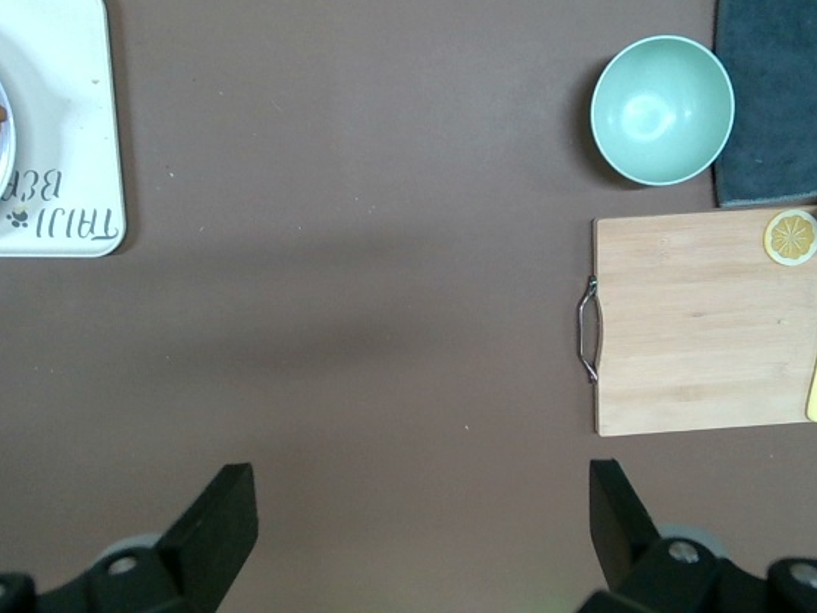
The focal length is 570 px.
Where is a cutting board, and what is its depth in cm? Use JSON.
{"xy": [709, 326], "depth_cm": 59.1}
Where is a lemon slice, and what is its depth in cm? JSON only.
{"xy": [792, 232], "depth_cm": 57.4}
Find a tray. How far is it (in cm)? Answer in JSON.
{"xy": [59, 208], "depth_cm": 55.8}
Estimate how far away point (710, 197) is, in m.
0.579
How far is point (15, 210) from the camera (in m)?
0.558
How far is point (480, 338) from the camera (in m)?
0.595
